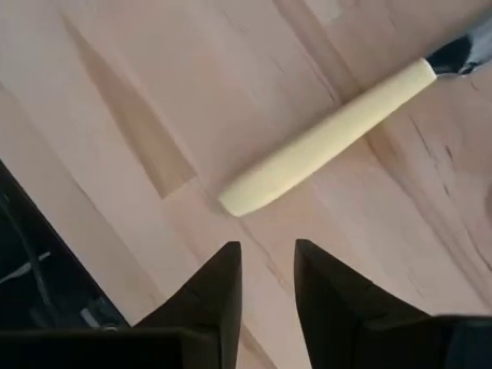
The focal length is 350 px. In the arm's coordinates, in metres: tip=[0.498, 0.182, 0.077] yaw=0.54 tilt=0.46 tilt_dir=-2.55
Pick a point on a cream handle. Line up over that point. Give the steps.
Cream handle: at (301, 157)
Spot straight below the gripper: (320, 183)
Offset right in the picture ≈ -0.009 m
Offset up in the picture ≈ 0.012 m
Picture right, in the arm's axes = (cos(yaw), sin(yaw)) = (cos(0.54), sin(0.54)) = (0.858, 0.514)
Picture up, in the arm's axes = (-sin(yaw), cos(yaw)) = (-0.514, 0.858)
Move = offset right × picture right + offset up × picture up = -0.009 × (0.858, 0.514) + 0.012 × (-0.514, 0.858) = (-0.014, 0.006) m
Goal = tip + move = (0.498, 0.182) + (-0.014, 0.006) = (0.484, 0.188) m
Length of the move = √((-0.014)² + 0.006²) = 0.015 m
Lined up already (within 0.02 m)? 0.015 < 0.02, so yes
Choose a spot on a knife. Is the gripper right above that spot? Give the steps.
Knife: at (261, 186)
Spot straight below the gripper: (320, 183)
Offset right in the picture ≈ -0.029 m
Offset up in the picture ≈ -0.006 m
Picture right, in the arm's axes = (cos(yaw), sin(yaw)) = (cos(0.54), sin(0.54)) = (0.858, 0.514)
Picture up, in the arm's axes = (-sin(yaw), cos(yaw)) = (-0.514, 0.858)
Move = offset right × picture right + offset up × picture up = -0.029 × (0.858, 0.514) + (-0.006) × (-0.514, 0.858) = (-0.022, -0.020) m
Goal = tip + move = (0.498, 0.182) + (-0.022, -0.020) = (0.476, 0.162) m
Length of the move = √((-0.022)² + (-0.020)²) = 0.030 m
Lined up (within 0.02 m)? 0.030 ≥ 0.02, so no
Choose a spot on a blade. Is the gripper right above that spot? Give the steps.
Blade: at (454, 57)
Spot straight below the gripper: (320, 183)
Offset right in the picture ≈ 0.045 m
Offset up in the picture ≈ 0.058 m
Picture right, in the arm's axes = (cos(yaw), sin(yaw)) = (cos(0.54), sin(0.54)) = (0.858, 0.514)
Picture up, in the arm's axes = (-sin(yaw), cos(yaw)) = (-0.514, 0.858)
Move = offset right × picture right + offset up × picture up = 0.045 × (0.858, 0.514) + 0.058 × (-0.514, 0.858) = (0.009, 0.073) m
Goal = tip + move = (0.498, 0.182) + (0.009, 0.073) = (0.507, 0.255) m
Length of the move = √(0.009² + 0.073²) = 0.074 m
Lined up (within 0.02 m)? 0.074 ≥ 0.02, so no
